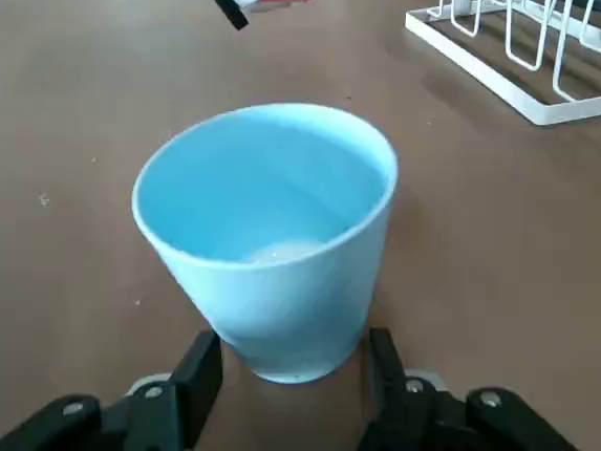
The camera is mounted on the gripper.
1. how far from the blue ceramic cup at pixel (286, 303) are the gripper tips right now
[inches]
The gap is 2.4in.
